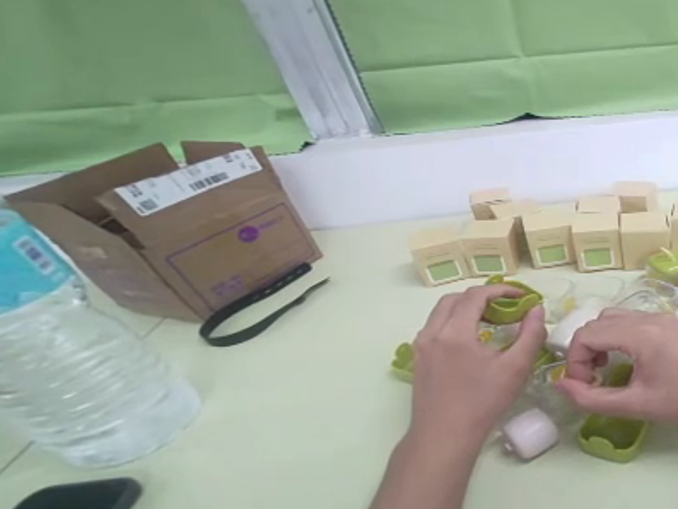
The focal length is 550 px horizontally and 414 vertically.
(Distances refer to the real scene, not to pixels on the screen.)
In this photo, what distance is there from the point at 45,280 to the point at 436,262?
31.2cm

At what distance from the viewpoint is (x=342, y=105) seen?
2.638ft

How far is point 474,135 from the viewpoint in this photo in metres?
0.735

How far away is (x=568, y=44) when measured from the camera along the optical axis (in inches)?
27.44

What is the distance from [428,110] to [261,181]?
27.8 centimetres

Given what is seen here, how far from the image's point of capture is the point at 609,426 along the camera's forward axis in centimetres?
38.2

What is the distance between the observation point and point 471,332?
0.370 metres

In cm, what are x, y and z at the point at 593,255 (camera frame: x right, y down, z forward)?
(25.1, 0.7, 54.9)

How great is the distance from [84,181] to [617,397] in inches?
25.34

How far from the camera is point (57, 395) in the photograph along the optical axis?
0.514m

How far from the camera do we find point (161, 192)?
66.3 cm

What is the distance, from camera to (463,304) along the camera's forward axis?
38.4 centimetres

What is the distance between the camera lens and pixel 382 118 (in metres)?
0.851

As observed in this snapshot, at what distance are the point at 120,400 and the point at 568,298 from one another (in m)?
0.346

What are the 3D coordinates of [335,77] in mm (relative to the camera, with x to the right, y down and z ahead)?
(-9, -306, 778)

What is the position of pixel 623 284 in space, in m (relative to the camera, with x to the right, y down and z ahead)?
(0.250, 0.045, 0.478)
